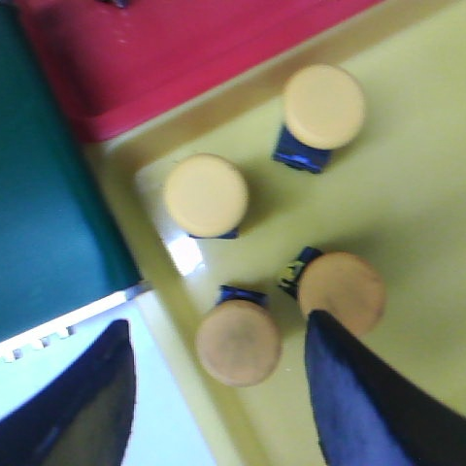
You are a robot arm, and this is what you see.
Q1. Should the gripper move down or up in the image if it needs to back off from the bright red tray at [119, 67]?
A1. down

Q2. Where the yellow tray at [424, 196] is the reference, is the yellow button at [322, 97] right or left of it in the photo?
A2. left

Q3. Answer right or left: where is the bright red tray at [119, 67] relative to the yellow tray at [424, 196] in the photo?
A3. left

Q4. fingertips past the yellow button after moving the gripper 10 inches forward?
A4. yes

Q5. In this photo, would you say the yellow tray at [424, 196] is down or up from the bright red tray at [119, 67]?
A5. down

